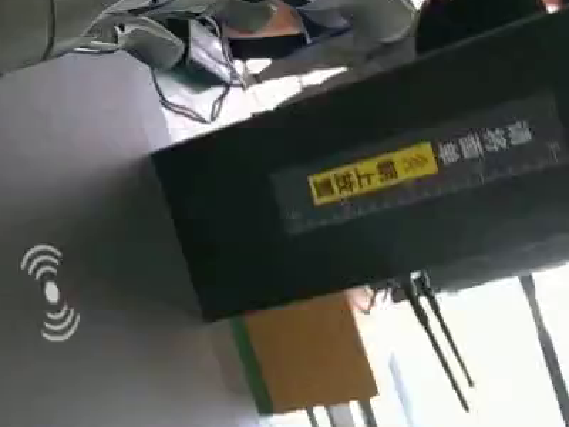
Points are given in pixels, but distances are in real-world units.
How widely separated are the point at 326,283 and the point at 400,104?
0.14 metres

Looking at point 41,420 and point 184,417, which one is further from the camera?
point 184,417

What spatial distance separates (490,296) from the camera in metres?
2.81

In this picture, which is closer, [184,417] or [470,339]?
[184,417]

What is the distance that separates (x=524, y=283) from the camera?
2.74 meters

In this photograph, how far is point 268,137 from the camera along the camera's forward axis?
0.44 meters

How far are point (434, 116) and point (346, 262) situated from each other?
116mm

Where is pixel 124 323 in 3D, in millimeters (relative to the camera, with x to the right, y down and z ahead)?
(-101, 69, 383)

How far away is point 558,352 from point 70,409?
2748 millimetres

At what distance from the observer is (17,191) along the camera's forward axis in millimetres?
315

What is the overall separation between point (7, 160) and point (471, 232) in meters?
0.29

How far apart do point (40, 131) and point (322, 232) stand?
19.8 centimetres

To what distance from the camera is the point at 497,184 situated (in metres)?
0.40

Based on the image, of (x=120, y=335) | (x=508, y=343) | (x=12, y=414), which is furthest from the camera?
(x=508, y=343)

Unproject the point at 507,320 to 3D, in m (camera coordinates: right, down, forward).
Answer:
(0.989, 0.475, 2.783)

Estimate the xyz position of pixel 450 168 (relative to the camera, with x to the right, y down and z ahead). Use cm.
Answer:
(10.8, -3.0, 40.3)

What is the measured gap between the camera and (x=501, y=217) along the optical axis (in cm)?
39.9

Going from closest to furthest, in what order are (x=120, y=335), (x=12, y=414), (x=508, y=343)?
(x=12, y=414)
(x=120, y=335)
(x=508, y=343)

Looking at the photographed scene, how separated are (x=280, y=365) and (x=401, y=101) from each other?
11.85 inches

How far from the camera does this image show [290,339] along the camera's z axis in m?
0.59

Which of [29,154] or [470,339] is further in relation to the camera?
[470,339]

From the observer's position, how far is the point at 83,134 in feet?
1.30

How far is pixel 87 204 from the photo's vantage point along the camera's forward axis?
0.38m
